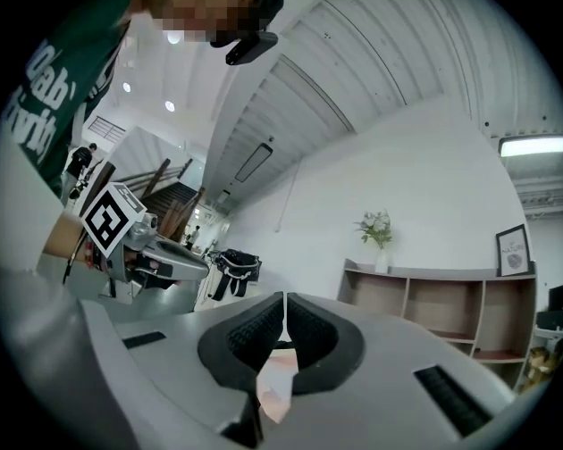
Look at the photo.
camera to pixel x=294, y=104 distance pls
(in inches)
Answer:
51.7
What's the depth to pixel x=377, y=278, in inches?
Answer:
23.5
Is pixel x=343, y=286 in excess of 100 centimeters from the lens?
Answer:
no
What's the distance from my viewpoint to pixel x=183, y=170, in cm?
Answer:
459.1
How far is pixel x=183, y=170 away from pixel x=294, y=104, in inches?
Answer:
209.6
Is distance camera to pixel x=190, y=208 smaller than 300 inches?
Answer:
yes
